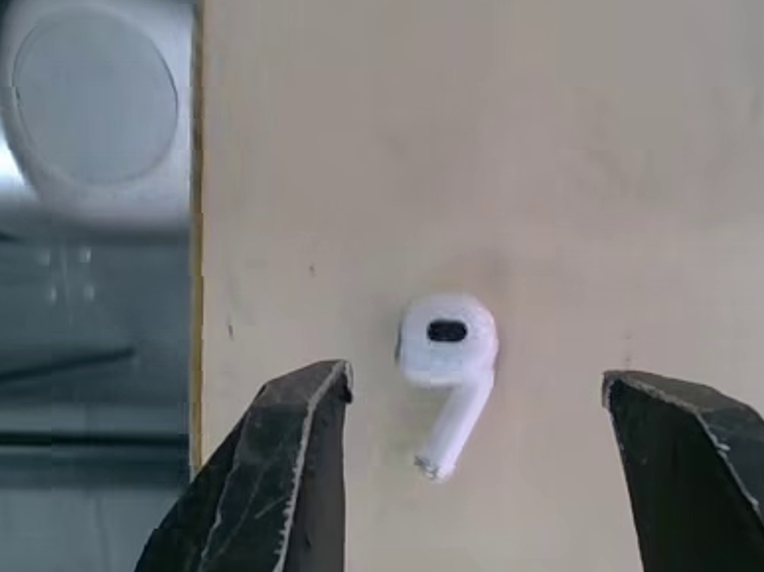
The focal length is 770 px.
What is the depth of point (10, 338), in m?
0.827
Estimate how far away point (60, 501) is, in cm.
82.0
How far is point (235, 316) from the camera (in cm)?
13.0
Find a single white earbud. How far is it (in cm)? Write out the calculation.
Location: (445, 357)
Endpoints: (448, 292), (448, 476)
Size in the image = 476 - 292 = 184 px
Real size ≈ 3.2 cm
Distance = focal length · real size / size in the image = 770 · 3.2 / 184 = 13.4 cm
